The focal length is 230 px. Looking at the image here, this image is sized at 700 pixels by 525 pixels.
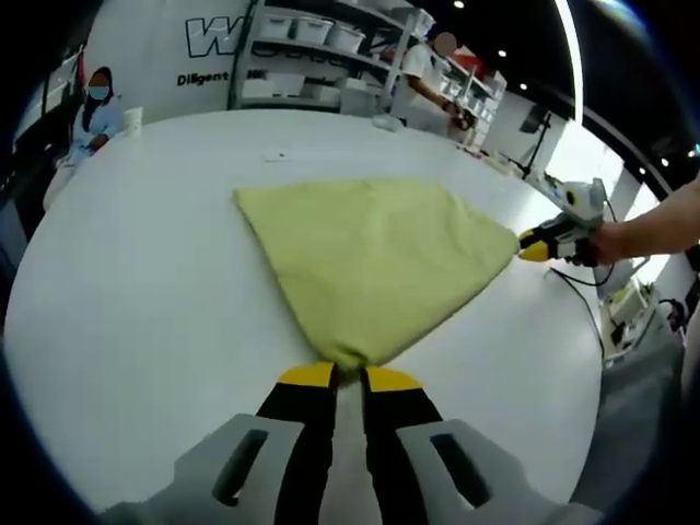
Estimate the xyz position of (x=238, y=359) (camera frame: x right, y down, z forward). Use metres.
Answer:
(-0.067, 0.056, 0.114)

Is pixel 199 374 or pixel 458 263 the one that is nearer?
pixel 199 374

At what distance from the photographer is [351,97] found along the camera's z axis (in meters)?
1.866

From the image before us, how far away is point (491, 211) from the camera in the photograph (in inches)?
16.74

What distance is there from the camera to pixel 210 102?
1543mm

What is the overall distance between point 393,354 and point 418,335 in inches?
1.03

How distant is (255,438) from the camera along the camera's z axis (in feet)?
0.160

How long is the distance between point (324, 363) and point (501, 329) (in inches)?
6.85

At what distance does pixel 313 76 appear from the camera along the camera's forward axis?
1.964 m

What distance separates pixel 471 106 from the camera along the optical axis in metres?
3.031

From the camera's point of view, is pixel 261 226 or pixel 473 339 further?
pixel 261 226

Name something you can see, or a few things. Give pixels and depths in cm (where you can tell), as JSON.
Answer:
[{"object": "round white table", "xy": [131, 284]}, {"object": "yellow-green garment", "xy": [372, 256], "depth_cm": 19.7}, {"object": "shelves", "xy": [373, 60]}]

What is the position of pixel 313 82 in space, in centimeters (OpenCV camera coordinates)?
(-46.9, -203.2, 202.4)

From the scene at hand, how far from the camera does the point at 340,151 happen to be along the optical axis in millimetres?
430

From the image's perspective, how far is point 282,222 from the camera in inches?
7.98

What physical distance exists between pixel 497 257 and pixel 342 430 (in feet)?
0.893

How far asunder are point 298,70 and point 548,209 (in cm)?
259.3

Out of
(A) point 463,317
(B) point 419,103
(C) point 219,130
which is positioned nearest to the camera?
(A) point 463,317
